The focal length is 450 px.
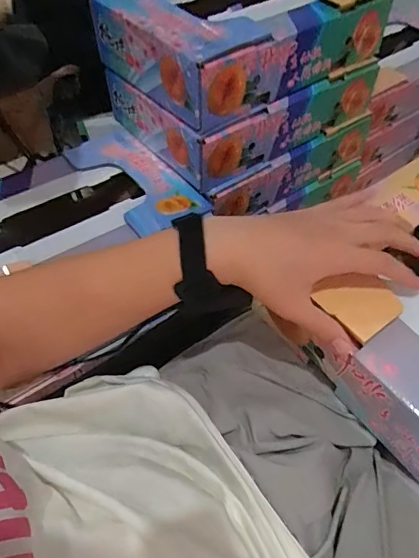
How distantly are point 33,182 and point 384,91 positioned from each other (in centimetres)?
73.4

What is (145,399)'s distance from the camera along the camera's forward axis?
0.415 metres

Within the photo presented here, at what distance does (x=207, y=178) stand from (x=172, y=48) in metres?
0.180

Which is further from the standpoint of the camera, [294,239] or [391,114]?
[391,114]

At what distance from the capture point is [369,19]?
0.791m

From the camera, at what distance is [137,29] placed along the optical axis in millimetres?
675

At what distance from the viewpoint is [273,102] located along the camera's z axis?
0.735m

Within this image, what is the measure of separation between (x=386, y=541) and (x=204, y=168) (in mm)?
555

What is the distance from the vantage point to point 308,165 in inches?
34.75

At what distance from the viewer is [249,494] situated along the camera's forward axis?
35.7 centimetres

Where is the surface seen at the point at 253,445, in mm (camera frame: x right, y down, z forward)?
(40, 152, 390)

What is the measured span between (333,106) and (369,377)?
24.52 inches

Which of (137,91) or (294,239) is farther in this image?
(137,91)

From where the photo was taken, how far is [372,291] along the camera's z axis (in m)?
0.406

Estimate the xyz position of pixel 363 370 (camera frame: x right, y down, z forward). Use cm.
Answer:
(13.5, 8.1, 37.9)

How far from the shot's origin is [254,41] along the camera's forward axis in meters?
0.644

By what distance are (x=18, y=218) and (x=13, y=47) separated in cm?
47.8

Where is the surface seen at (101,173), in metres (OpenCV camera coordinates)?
(-0.173, -0.168, 0.773)

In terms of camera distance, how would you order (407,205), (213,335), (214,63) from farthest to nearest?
(214,63)
(213,335)
(407,205)

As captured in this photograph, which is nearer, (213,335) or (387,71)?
(213,335)

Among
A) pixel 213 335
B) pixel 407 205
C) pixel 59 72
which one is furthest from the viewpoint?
pixel 59 72

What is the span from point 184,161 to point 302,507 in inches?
22.11

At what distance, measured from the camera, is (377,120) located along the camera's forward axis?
1.032 metres
